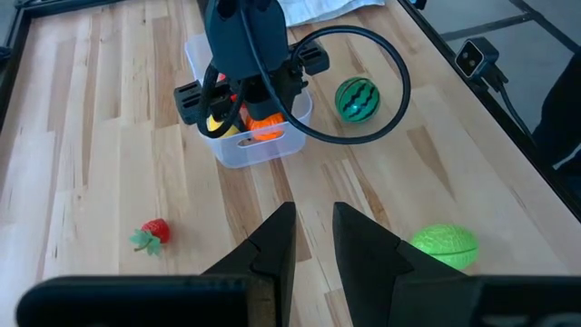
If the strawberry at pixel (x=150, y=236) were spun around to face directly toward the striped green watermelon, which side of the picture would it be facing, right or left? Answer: Right
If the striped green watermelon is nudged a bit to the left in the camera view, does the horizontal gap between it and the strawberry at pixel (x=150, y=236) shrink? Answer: Yes
